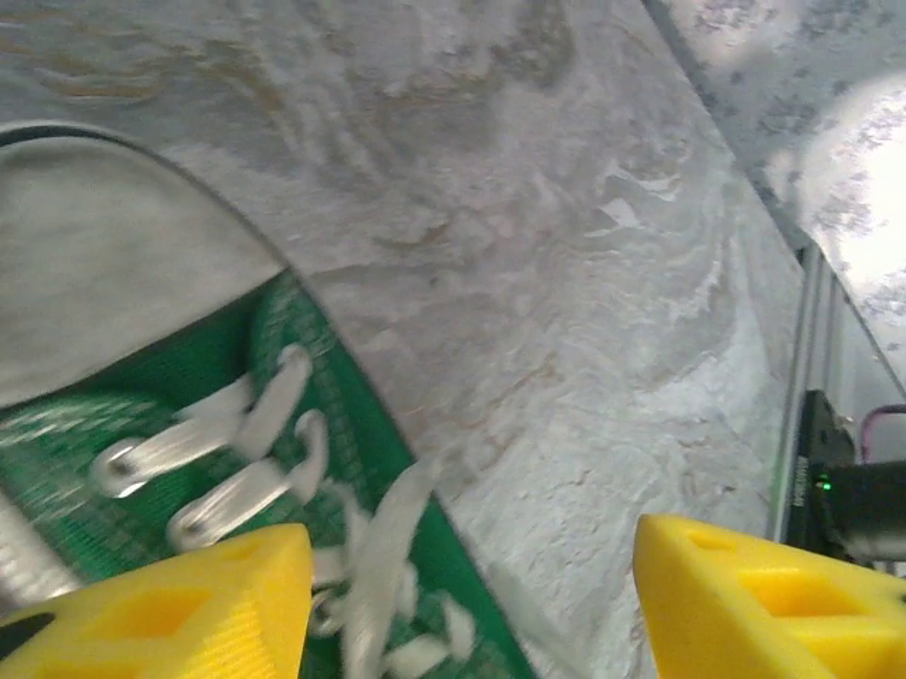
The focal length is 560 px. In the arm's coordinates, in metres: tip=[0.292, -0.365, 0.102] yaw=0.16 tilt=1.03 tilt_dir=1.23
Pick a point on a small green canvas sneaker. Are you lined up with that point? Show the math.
Small green canvas sneaker: at (187, 403)
Spot straight below the gripper: (360, 555)
Error right in the image ≈ -0.039 m
Error up in the image ≈ 0.029 m
Image right, in the arm's axes = (cos(yaw), sin(yaw)) = (cos(0.16), sin(0.16)) = (0.987, 0.159)
Image up, in the arm's axes = (-sin(yaw), cos(yaw)) = (-0.159, 0.987)
Move = error right · image right + error up · image up = -0.039 · (0.987, 0.159) + 0.029 · (-0.159, 0.987) = (-0.043, 0.022) m
New position = tip + move = (0.292, -0.365) + (-0.043, 0.022) = (0.249, -0.343) m
Length of the move = √((-0.043)² + 0.022²) = 0.048 m
Lined up (within 0.02 m)? 0.048 ≥ 0.02, so no
